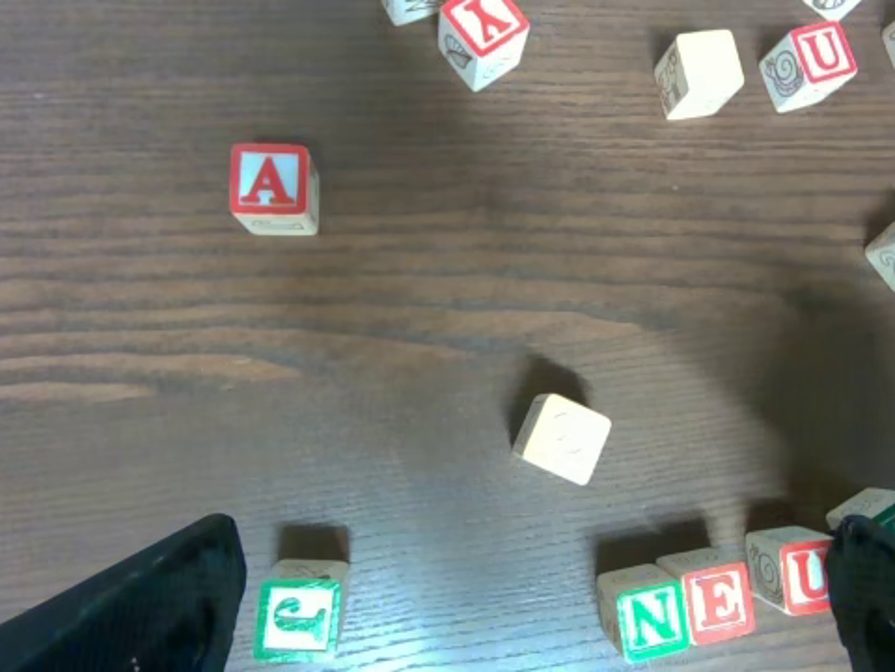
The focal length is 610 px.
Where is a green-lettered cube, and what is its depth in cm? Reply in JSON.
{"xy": [304, 590], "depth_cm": 22.9}
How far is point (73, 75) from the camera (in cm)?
26.5
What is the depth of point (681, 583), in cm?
25.7
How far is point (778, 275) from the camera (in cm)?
31.6
